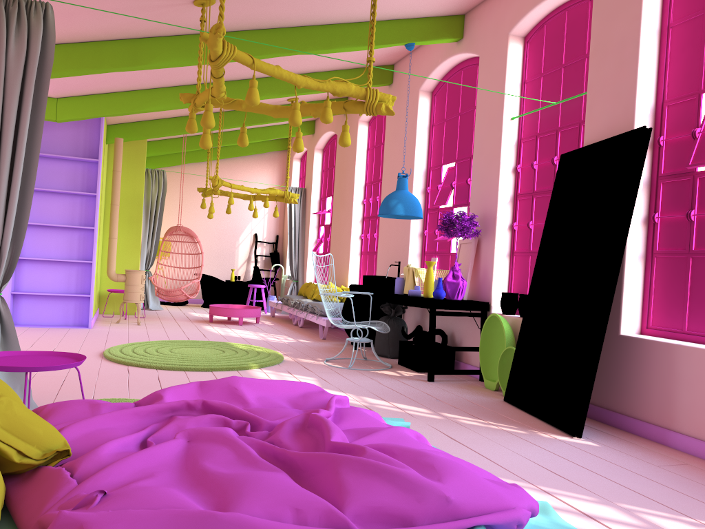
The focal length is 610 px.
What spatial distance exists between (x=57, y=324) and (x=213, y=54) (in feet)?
19.6

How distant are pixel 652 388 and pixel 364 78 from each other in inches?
243

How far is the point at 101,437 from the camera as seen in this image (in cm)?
231

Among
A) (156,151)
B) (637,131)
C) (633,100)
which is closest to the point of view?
(637,131)

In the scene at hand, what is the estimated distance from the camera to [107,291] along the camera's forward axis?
416 inches

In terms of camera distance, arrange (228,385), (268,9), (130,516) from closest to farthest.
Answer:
1. (130,516)
2. (228,385)
3. (268,9)

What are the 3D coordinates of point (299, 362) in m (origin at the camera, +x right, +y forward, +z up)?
(-0.59, 6.71, -1.00)

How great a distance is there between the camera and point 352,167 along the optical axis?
10.5 m

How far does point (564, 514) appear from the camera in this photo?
2.83m

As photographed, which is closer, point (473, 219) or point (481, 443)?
point (481, 443)

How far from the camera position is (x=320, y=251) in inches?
509

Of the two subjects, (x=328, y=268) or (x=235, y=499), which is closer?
(x=235, y=499)

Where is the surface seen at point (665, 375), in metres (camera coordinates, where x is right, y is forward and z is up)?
(2.17, 4.24, -0.72)

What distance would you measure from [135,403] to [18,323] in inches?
261

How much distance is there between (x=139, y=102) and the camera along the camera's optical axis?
7.86 metres

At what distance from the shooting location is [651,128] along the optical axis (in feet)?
14.0

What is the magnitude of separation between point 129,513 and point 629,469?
3049 mm

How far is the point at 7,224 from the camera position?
4042 mm

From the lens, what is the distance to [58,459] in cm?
209

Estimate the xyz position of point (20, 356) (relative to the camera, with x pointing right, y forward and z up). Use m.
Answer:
(-1.98, 3.65, -0.51)

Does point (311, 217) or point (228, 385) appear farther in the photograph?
point (311, 217)

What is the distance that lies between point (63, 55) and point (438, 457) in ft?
17.5

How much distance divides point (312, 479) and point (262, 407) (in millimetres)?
987
